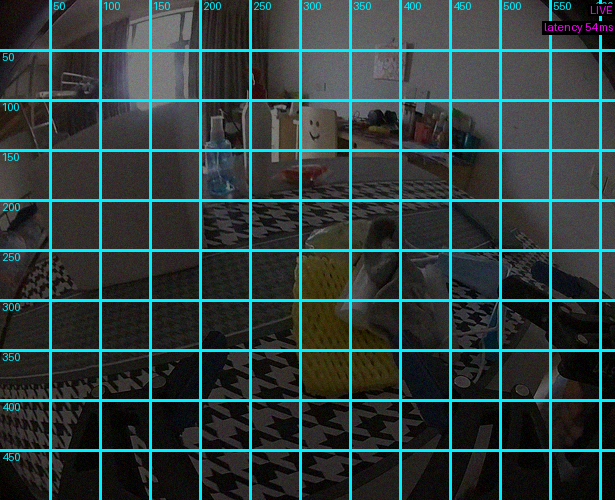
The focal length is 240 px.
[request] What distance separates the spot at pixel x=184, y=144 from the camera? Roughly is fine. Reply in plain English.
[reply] Looks like 0.15 m.
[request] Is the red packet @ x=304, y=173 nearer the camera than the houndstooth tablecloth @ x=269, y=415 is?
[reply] no
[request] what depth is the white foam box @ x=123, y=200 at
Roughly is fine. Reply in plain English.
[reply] 0.15 m, roughly.
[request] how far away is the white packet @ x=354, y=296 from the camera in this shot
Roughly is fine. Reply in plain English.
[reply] Roughly 0.16 m from the viewpoint.
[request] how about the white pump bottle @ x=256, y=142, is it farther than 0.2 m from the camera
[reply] yes
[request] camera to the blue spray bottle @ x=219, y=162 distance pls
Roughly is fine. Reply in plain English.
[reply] 0.32 m from the camera.
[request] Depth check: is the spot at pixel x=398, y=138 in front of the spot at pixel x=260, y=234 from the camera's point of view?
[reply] no
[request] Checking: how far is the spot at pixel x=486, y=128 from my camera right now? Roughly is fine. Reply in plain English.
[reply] Around 0.76 m.
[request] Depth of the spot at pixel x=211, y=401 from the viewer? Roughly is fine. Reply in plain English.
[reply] Maybe 0.13 m.
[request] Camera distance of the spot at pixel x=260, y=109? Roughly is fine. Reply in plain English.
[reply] I'd say 0.27 m.
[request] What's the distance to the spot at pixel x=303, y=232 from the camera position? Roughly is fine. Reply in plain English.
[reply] Its depth is about 0.28 m.
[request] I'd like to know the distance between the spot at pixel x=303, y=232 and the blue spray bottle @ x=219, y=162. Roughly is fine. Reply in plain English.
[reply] Best guess: 0.19 m.
